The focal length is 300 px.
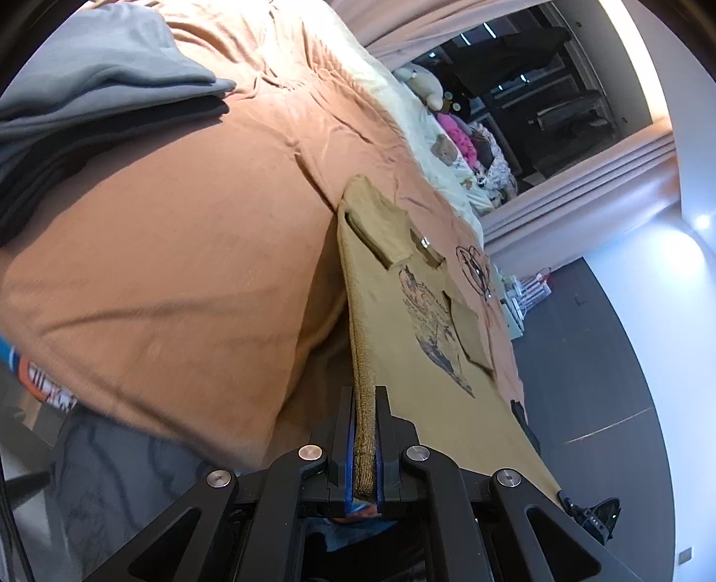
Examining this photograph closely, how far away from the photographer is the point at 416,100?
4.657 ft

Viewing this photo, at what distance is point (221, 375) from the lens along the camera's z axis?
0.189m

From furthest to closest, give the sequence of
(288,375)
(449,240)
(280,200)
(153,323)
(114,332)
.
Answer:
(449,240) > (280,200) > (288,375) > (153,323) > (114,332)

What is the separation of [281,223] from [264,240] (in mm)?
45

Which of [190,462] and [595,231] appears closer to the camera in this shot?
[190,462]

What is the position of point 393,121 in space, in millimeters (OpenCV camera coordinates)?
(126, -610, 929)

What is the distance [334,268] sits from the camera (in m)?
0.361

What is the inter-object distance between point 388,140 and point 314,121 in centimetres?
42.3

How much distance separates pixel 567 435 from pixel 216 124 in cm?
203.4

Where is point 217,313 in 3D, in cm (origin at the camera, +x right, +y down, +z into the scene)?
(-10.8, 1.5, 21.1)

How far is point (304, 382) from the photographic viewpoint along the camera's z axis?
0.783 ft

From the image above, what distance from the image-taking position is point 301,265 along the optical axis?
0.320m

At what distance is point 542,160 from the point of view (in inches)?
69.41

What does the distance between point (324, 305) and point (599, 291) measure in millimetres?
2253

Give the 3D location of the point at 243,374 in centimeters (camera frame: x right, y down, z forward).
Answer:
(-8.6, 6.1, 20.2)

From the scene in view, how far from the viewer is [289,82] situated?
60.5cm

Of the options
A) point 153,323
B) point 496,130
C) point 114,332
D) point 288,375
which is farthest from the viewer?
point 496,130

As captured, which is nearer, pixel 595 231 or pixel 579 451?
pixel 579 451

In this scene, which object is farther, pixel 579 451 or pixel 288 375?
pixel 579 451

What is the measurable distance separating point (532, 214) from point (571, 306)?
0.750 m

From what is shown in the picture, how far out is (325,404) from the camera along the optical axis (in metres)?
0.237

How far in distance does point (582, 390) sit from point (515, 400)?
1082 millimetres

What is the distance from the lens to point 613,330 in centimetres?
142.1
